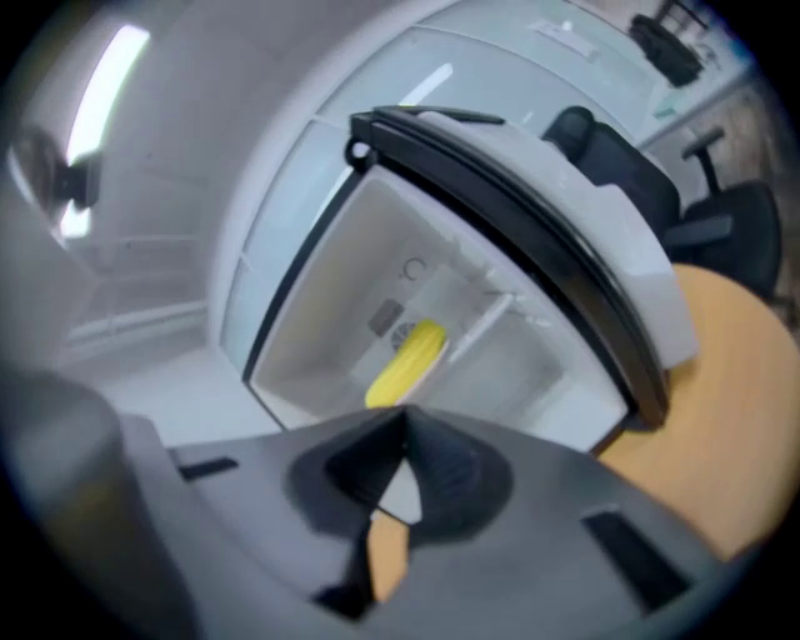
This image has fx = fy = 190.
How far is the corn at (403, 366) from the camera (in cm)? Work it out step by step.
Real size ≈ 4.2 cm
Edges: (393, 358), (419, 378)
Apparent size = √((419 - 393)² + (378 - 358)²) = 33 px
Distance = focal length × real size / apparent size = 190 × 4.2 / 33 = 24.2 cm
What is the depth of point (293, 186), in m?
0.857
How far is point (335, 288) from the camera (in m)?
0.268
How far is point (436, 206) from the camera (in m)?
0.147
